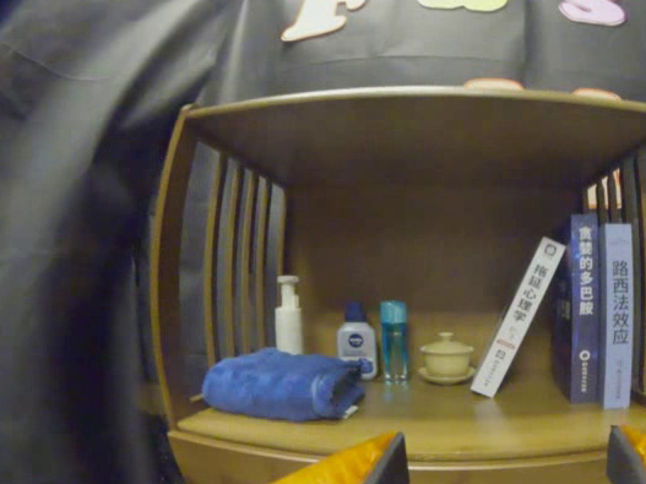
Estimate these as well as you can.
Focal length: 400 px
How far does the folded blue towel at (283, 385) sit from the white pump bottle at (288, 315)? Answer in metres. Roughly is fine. about 0.21 metres
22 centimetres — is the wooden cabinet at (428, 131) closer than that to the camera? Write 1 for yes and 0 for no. 0
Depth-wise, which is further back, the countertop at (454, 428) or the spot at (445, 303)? the spot at (445, 303)
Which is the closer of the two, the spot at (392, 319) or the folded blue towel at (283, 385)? the folded blue towel at (283, 385)
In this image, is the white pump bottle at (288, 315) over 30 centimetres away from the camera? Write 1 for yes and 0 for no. 1
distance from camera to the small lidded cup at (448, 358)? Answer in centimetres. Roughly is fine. about 53 centimetres
